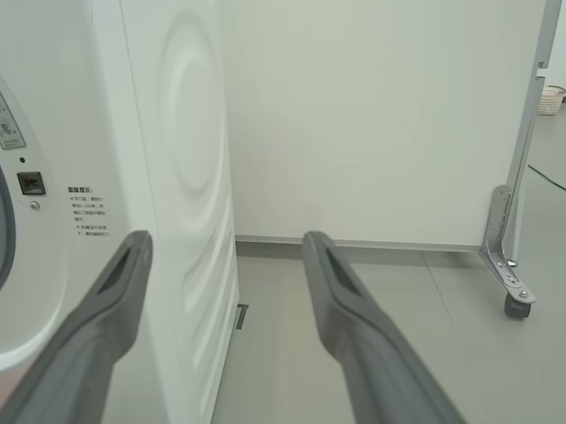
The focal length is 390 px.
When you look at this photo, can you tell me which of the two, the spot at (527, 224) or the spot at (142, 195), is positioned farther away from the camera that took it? The spot at (527, 224) lies farther out.
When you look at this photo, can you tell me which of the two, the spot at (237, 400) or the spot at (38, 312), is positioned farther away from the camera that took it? The spot at (237, 400) lies farther out.
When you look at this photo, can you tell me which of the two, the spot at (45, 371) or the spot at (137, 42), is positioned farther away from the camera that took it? The spot at (137, 42) lies farther out.
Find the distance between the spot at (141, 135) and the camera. It's about 12.9 inches away.
